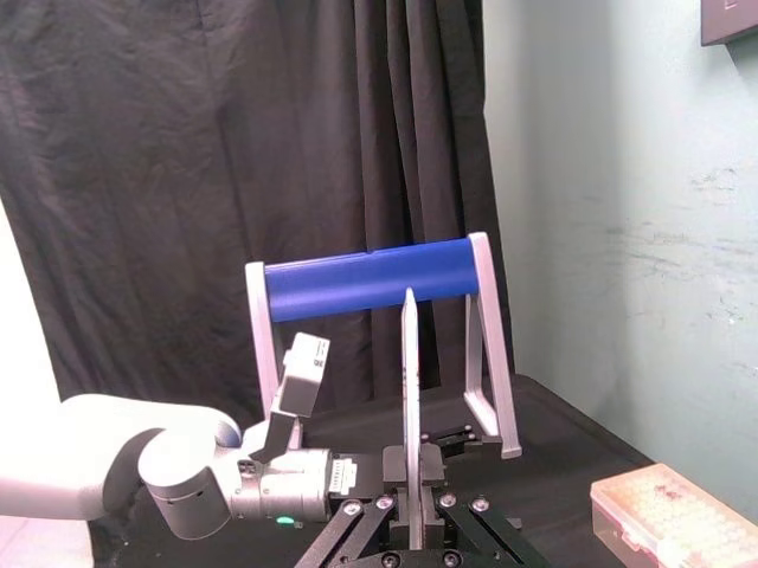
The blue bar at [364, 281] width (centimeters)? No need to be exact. About 7 cm.
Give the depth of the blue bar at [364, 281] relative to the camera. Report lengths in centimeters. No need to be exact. The blue bar at [364, 281] sits about 57 cm away.
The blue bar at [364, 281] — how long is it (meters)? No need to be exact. I'd put the blue bar at [364, 281] at 0.26 m.
